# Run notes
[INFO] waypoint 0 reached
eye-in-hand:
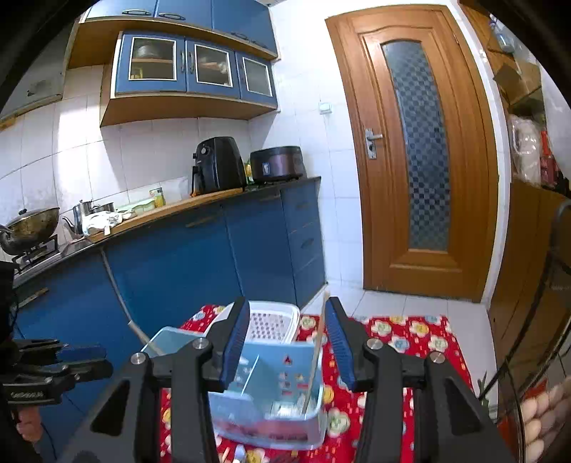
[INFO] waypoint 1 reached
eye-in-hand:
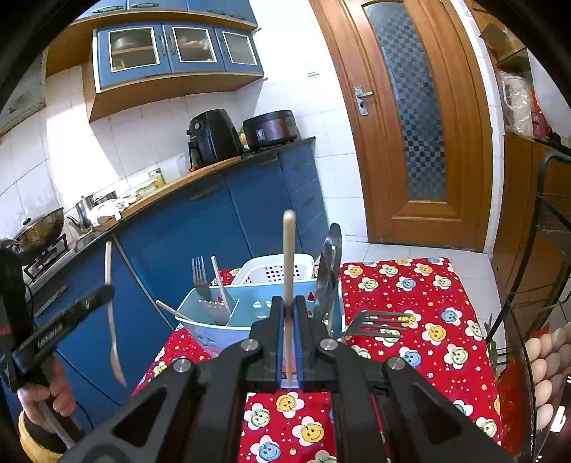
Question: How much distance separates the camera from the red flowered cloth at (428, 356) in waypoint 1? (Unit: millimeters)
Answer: 227 millimeters.

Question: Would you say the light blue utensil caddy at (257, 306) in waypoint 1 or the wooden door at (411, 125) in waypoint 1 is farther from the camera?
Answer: The wooden door.

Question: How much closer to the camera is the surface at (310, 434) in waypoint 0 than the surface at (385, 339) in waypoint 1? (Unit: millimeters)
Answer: 118 millimeters.

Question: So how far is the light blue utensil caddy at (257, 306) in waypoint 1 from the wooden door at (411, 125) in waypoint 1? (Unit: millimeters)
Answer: 1249 millimeters.

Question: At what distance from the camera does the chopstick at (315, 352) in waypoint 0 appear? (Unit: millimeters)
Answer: 173 millimeters.

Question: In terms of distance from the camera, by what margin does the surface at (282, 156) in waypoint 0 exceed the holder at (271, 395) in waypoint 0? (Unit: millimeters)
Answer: 942 millimeters.

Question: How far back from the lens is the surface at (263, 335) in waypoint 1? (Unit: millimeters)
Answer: 88 millimeters.

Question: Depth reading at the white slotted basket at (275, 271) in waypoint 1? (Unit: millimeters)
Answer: 415 millimeters.

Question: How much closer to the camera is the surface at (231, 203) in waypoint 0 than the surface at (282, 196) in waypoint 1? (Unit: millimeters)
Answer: 292 millimeters.

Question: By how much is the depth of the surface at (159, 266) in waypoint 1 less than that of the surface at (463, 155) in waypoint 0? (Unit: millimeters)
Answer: 190 millimeters.

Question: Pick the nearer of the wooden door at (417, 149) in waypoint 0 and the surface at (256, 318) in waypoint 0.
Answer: The surface at (256, 318) in waypoint 0.

